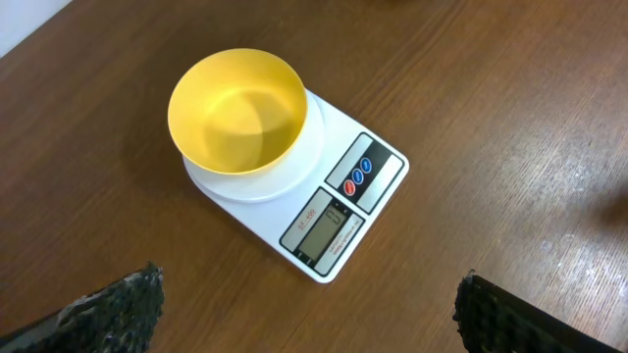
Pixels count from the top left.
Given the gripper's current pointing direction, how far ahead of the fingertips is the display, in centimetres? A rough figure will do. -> 18cm
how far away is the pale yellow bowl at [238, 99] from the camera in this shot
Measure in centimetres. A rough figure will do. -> 32cm
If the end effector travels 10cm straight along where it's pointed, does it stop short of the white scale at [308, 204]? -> yes
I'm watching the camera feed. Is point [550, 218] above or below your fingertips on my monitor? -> above
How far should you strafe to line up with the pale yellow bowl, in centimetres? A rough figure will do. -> 8cm to the left
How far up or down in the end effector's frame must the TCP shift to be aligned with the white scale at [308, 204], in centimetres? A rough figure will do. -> 9cm down
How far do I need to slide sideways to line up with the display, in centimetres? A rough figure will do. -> 1cm to the right
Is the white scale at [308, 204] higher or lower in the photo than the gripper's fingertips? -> higher
